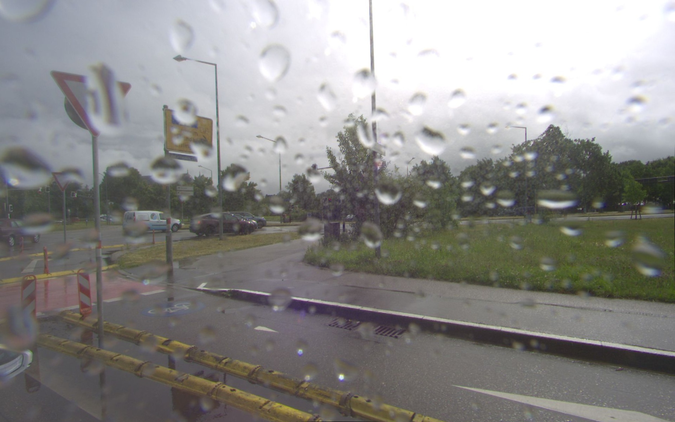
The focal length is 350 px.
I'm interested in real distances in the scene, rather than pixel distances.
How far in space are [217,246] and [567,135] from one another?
37.4 meters

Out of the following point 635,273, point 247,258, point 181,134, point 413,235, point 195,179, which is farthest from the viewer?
point 195,179

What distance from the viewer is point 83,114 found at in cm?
436

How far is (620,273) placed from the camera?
6.45 meters

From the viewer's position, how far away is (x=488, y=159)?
2495 inches

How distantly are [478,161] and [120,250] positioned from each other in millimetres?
60936

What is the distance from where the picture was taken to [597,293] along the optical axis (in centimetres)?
559

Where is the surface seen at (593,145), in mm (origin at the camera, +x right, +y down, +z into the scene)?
(26991, -7295, 36423)

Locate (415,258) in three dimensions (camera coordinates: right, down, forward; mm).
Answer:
(1954, 987, 8658)

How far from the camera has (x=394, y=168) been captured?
63.7ft

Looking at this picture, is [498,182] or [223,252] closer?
[223,252]

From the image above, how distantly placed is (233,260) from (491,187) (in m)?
60.4

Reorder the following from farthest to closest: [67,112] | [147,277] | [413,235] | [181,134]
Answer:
[413,235] → [181,134] → [147,277] → [67,112]

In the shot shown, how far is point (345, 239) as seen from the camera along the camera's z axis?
13.8 metres

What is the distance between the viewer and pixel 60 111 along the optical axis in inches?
168

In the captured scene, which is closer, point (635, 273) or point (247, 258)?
point (635, 273)

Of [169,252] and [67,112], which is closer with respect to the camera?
[67,112]

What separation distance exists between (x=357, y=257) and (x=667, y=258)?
7.63 m

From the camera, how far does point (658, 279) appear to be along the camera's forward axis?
235 inches

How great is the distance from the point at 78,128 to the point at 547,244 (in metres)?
12.9

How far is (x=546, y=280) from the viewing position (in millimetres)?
6098

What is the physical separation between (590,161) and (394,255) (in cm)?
3469

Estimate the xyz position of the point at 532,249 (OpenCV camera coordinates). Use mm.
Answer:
(5808, 926, 10305)
